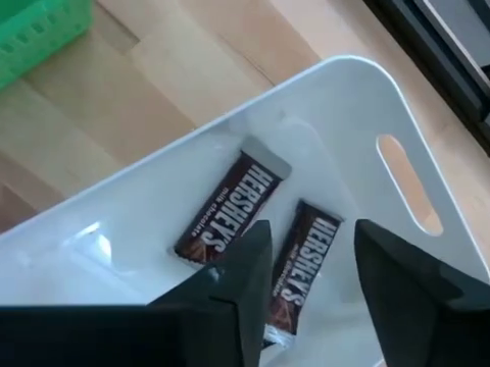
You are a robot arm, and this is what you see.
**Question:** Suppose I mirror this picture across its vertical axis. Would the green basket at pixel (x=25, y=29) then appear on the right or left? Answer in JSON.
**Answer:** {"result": "right"}

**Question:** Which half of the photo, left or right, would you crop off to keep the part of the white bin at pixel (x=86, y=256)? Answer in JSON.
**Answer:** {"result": "right"}

